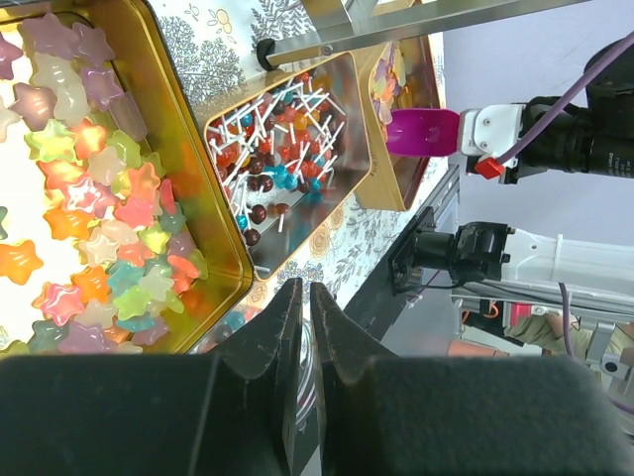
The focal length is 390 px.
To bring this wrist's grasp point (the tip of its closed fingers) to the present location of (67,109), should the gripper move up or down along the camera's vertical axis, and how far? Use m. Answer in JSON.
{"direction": "up", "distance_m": 0.082}

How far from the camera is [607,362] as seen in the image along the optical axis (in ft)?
2.946

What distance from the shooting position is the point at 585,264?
50.0 cm

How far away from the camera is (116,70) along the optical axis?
0.208 m

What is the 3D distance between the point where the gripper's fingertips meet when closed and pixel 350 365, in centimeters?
7.9

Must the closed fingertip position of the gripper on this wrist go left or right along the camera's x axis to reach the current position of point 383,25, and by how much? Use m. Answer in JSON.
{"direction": "right", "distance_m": 0.049}

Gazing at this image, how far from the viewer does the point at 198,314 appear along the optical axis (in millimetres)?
239

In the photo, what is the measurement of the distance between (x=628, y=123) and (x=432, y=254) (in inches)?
13.38

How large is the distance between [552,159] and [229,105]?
317mm

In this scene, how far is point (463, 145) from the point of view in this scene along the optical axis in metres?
0.356

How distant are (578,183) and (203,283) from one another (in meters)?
0.778

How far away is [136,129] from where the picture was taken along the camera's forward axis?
0.218 meters

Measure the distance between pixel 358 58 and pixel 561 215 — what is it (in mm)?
643

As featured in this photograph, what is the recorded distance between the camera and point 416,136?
480 mm

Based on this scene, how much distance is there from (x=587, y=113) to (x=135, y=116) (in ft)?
1.231

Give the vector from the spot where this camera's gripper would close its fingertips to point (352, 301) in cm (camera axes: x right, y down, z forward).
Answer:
(5.6, 5.9, 34.6)

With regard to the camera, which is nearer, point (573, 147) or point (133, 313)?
point (133, 313)

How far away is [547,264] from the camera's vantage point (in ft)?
1.716

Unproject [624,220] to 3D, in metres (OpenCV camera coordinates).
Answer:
(0.603, -0.040, 0.733)

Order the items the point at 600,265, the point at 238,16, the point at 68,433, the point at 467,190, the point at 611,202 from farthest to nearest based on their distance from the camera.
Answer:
the point at 467,190 → the point at 611,202 → the point at 600,265 → the point at 238,16 → the point at 68,433

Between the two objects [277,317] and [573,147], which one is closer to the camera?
[277,317]

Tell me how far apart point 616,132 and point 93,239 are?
401mm

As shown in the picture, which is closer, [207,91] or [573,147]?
[207,91]

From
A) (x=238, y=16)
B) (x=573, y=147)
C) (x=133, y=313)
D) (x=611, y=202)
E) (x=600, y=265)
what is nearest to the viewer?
(x=133, y=313)

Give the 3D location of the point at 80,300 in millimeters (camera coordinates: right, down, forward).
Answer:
(-119, 31, 201)

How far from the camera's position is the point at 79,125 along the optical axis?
7.58 inches

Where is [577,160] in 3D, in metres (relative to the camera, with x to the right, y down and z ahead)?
(0.251, -0.076, 0.359)
